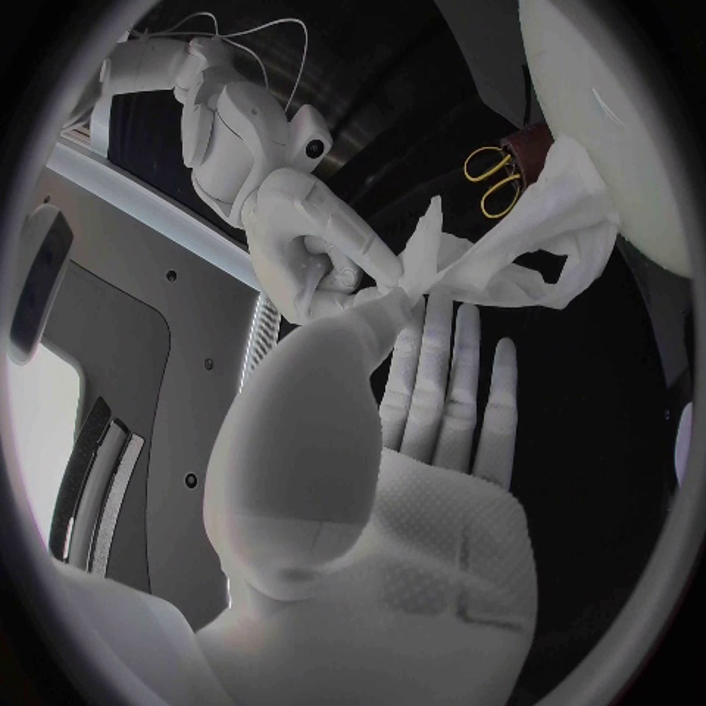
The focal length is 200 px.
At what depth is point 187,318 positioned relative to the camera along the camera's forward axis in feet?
3.171

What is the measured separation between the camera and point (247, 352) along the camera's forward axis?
1.234 meters

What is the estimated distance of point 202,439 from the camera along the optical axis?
90.7cm

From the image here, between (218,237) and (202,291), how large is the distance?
1.301ft

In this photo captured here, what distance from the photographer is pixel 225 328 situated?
116.2 centimetres

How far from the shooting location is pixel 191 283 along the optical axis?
39.74 inches

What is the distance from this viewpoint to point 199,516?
768 mm

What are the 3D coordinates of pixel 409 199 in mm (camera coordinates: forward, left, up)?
(884, -280, 636)

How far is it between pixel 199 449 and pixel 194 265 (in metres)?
0.940

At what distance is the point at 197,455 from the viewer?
2.838 ft

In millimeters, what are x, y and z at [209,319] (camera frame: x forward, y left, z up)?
(1083, 940, 178)

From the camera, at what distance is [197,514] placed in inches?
30.22

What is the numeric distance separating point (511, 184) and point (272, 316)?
149.8cm

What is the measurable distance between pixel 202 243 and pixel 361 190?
1137mm

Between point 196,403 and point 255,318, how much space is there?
2.062ft

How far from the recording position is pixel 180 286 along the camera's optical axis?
943mm

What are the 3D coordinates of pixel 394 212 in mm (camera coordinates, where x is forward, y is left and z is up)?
(941, -211, 599)
